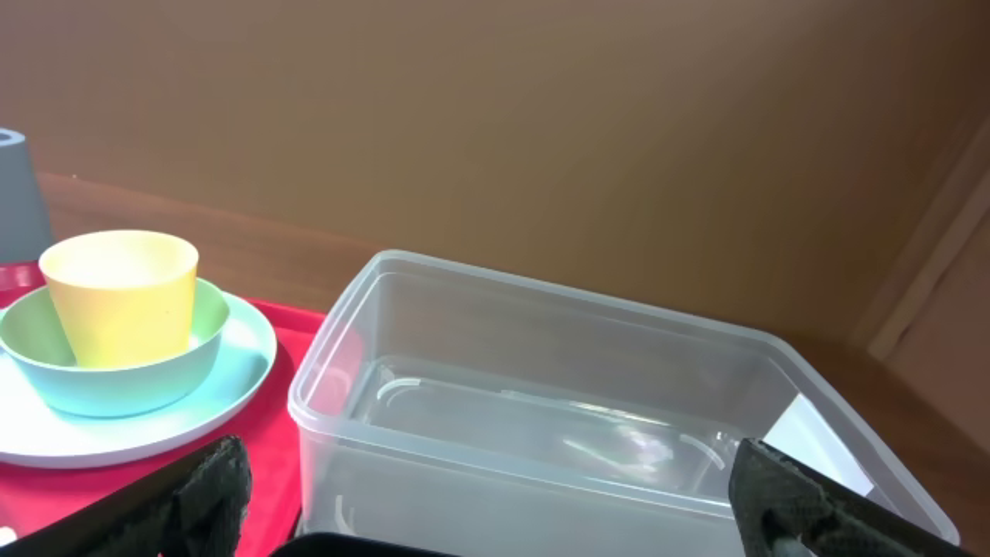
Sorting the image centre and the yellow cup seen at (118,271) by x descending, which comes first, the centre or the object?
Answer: the centre
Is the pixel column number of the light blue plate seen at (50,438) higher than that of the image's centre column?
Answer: no
